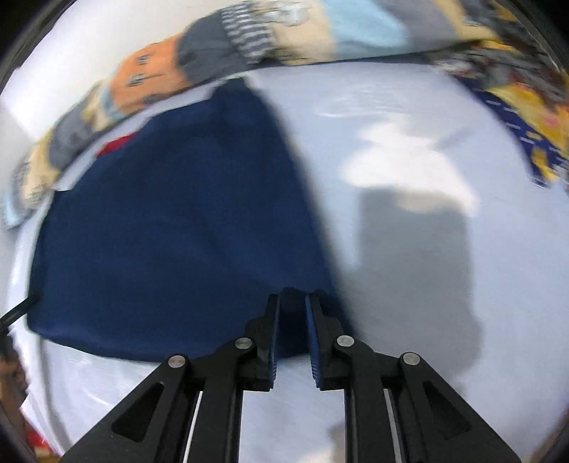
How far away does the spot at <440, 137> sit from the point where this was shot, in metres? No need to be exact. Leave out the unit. 0.16
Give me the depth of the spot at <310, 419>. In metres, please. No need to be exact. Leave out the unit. 0.10
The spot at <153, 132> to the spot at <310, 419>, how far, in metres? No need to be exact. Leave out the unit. 0.34
